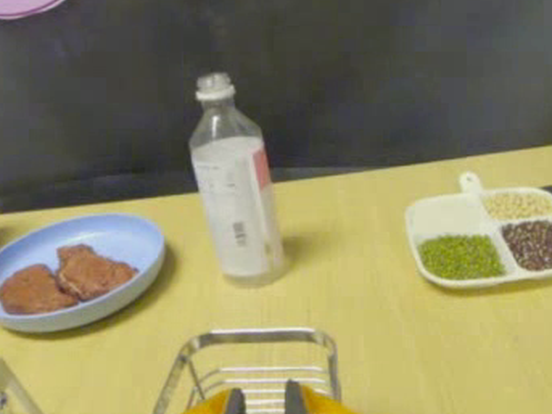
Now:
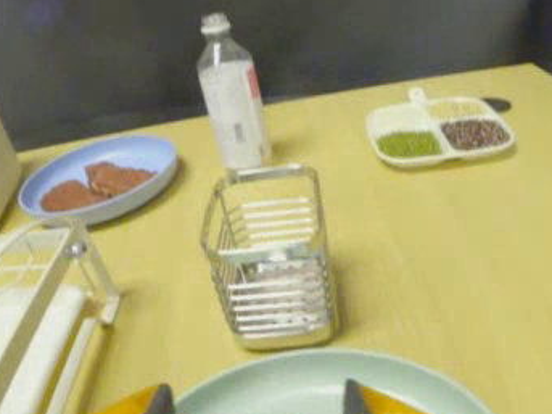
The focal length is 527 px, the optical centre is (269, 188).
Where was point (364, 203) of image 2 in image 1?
[399, 342]
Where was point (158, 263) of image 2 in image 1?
[121, 398]
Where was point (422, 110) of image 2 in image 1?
[477, 204]
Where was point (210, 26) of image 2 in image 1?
[208, 91]
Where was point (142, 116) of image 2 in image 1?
[145, 181]
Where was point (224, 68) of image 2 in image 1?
[224, 147]
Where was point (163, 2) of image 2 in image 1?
[172, 46]
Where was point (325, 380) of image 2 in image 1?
out of view
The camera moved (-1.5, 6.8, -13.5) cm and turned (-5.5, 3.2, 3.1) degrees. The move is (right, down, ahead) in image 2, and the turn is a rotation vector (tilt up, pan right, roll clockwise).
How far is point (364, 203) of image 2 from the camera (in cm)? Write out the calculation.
Match in image 1: (399, 342)
Lens distortion: too large to triangulate
Estimated depth ≈ 50.9 cm
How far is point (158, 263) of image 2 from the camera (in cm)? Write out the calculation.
Match in image 1: (121, 398)
Lens distortion: too large to triangulate
Estimated depth ≈ 47.7 cm
